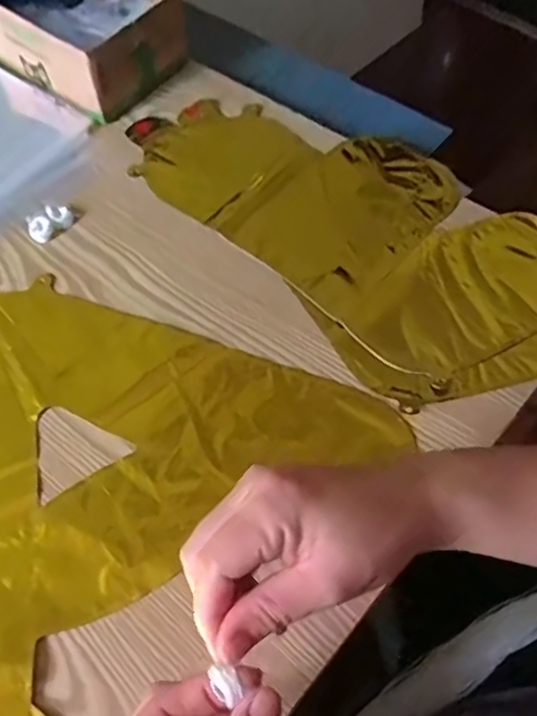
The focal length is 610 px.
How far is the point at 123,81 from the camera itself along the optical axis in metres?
0.63

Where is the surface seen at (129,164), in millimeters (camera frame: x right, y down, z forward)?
(-131, -176, 601)

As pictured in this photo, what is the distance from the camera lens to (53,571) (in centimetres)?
37.6

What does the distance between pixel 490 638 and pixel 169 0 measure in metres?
0.68

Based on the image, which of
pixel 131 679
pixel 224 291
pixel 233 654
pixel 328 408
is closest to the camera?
pixel 233 654

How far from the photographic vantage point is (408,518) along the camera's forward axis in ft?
0.81

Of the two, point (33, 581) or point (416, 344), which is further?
point (416, 344)

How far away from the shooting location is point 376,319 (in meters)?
0.49

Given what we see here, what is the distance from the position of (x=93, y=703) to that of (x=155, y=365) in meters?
0.24

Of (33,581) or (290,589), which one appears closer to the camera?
(290,589)

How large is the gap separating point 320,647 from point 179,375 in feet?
0.72

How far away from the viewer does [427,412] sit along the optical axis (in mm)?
443

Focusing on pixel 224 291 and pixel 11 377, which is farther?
pixel 224 291

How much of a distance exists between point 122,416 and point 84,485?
0.06m

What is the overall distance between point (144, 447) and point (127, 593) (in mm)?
105

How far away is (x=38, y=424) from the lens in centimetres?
44.3

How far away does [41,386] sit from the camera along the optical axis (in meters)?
0.46

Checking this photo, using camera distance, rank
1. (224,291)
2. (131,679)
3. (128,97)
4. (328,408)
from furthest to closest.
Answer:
(128,97)
(224,291)
(328,408)
(131,679)

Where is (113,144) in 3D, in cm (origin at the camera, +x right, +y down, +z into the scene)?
(-15.0, -20.0, 62.0)

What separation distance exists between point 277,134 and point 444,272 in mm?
219

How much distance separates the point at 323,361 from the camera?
0.47 metres

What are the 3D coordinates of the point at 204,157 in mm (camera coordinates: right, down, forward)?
(-60, -179, 593)

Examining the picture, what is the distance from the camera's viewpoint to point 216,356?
47.4 centimetres
